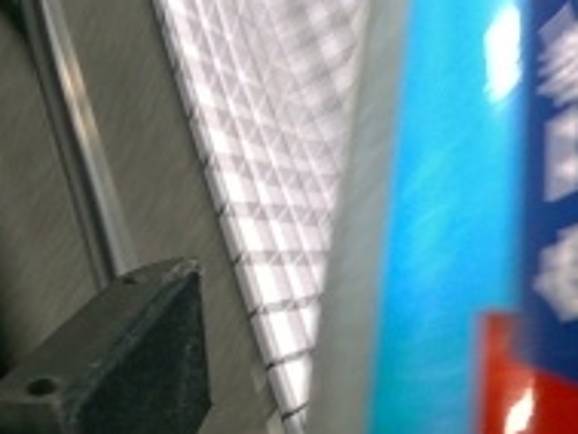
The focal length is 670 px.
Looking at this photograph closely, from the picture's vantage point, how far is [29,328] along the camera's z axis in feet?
3.987

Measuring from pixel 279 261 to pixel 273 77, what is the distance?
0.076 metres

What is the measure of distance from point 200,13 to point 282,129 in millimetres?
42

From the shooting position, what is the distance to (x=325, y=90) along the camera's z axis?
0.232 meters

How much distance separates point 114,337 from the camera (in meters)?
0.077

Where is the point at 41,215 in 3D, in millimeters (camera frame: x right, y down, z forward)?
(-413, 0, 1208)

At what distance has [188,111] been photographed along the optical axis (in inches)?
6.64

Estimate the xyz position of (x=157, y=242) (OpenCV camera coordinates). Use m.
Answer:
(-0.196, 0.041, 1.063)

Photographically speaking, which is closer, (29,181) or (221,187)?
(221,187)

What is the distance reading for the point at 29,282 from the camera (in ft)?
4.003

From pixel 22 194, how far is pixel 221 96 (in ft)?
3.723

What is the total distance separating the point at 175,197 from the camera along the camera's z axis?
1.045 m

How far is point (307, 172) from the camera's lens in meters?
0.217

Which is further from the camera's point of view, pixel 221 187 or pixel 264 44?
pixel 264 44

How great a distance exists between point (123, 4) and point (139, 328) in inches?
44.29

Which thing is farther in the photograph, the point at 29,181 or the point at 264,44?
the point at 29,181

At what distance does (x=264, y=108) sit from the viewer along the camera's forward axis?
20.9cm

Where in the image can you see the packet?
(481,267)
